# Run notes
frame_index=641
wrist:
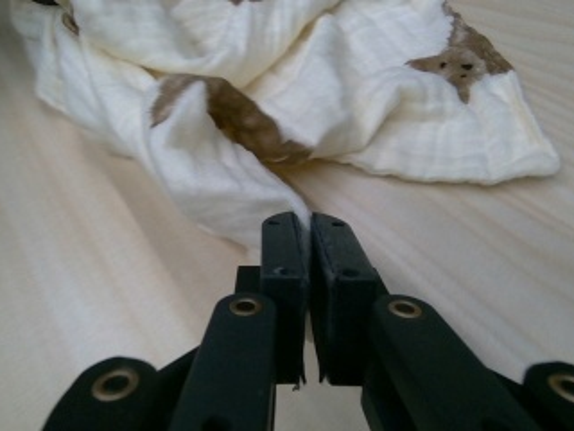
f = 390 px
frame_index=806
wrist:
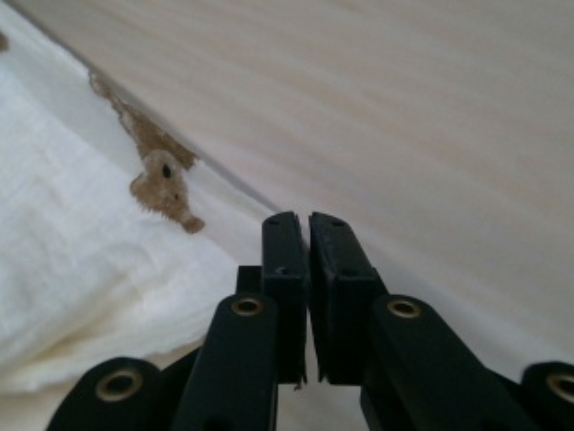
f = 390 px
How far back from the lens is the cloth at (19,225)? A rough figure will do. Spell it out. one hundred fifty-seven millimetres
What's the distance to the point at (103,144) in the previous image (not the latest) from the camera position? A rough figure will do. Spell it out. one hundred eighty-five millimetres
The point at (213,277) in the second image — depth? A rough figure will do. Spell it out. one hundred twenty-six millimetres
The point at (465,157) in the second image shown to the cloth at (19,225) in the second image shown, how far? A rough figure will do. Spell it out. one hundred eighty-nine millimetres
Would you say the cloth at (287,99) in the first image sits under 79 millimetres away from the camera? no
